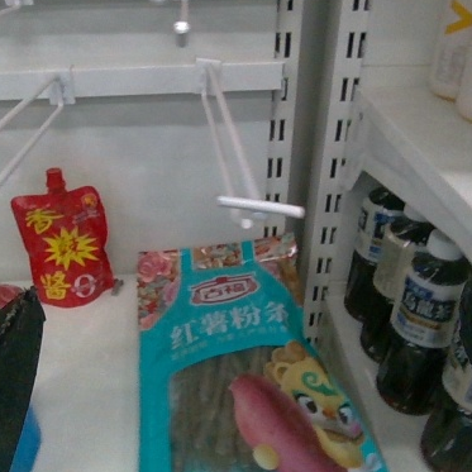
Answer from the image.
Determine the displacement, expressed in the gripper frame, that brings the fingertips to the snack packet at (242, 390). right by 2.8 cm / down by 29.8 cm / forward by 21.9 cm
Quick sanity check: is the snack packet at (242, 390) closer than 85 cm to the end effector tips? yes
